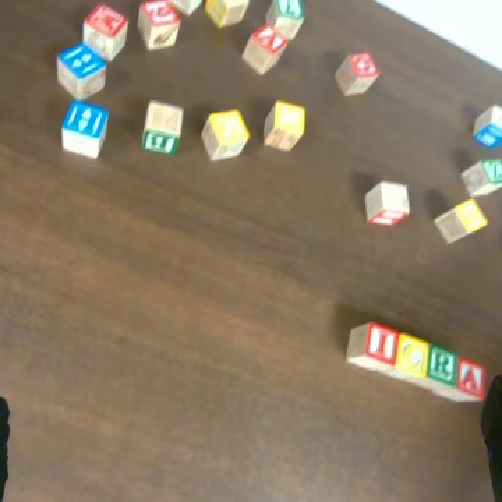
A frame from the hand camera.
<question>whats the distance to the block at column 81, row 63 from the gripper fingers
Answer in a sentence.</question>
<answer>The block at column 81, row 63 is located 37.1 cm from the end effector's fingertips.</answer>
